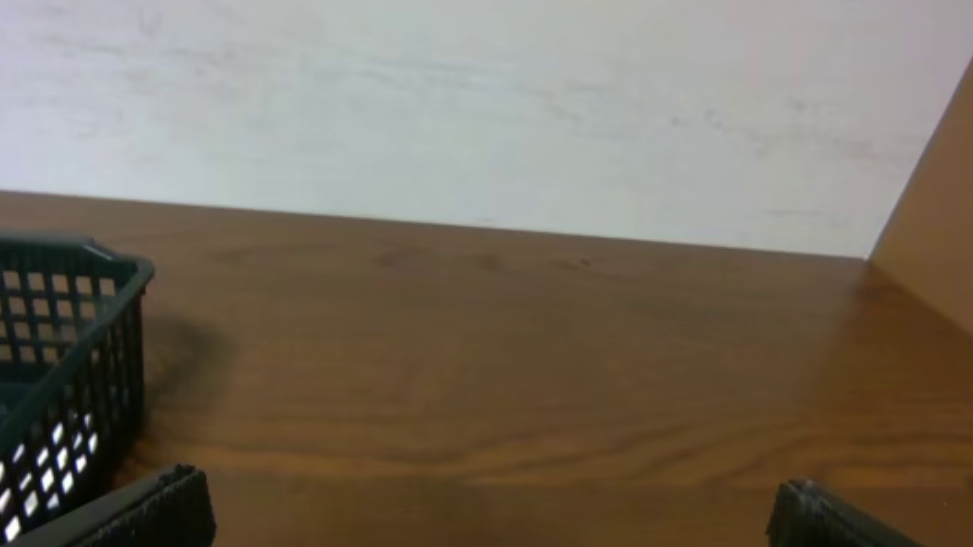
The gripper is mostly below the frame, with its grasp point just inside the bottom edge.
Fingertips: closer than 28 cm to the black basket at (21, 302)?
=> Nope
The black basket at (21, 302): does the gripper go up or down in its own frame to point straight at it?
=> Down
